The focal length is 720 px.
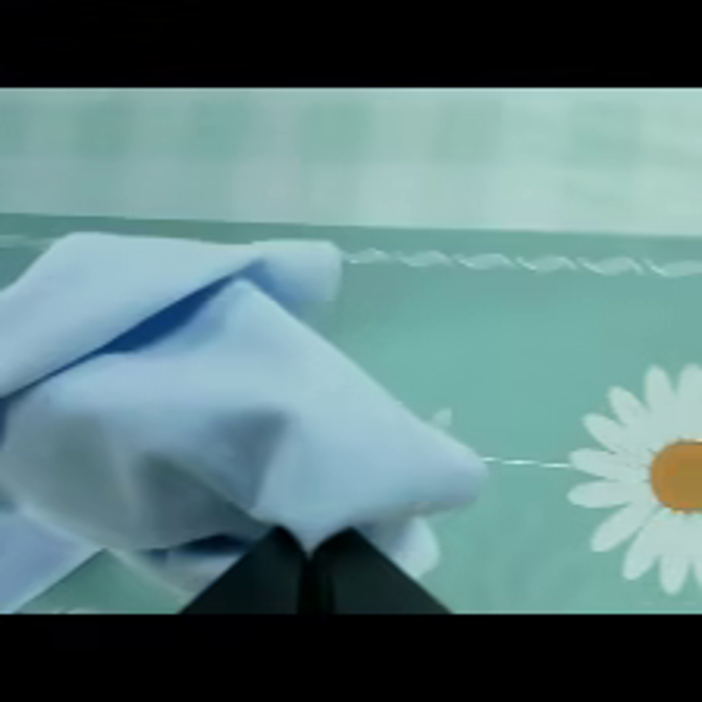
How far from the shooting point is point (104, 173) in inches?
18.48

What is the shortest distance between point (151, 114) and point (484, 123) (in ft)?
0.694

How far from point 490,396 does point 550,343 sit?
0.045 m

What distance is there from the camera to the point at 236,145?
1.496 ft

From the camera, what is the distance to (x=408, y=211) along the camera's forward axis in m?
0.431

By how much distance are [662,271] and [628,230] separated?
0.030 m

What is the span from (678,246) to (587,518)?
0.160 meters

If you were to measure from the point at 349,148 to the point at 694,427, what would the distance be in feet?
0.838

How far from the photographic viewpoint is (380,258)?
0.431 m

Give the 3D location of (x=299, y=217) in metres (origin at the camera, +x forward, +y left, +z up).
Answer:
(0.443, 0.003, 0.106)

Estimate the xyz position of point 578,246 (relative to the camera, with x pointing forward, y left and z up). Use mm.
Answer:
(410, -156, 82)

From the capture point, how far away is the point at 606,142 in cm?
41.7

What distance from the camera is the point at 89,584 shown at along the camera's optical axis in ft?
1.416

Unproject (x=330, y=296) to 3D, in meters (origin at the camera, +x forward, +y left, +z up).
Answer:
(0.433, -0.016, 0.057)

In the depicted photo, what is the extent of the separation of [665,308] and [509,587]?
0.585 feet

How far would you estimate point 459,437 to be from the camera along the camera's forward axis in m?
0.413

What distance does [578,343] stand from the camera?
406mm

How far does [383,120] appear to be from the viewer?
1.447ft
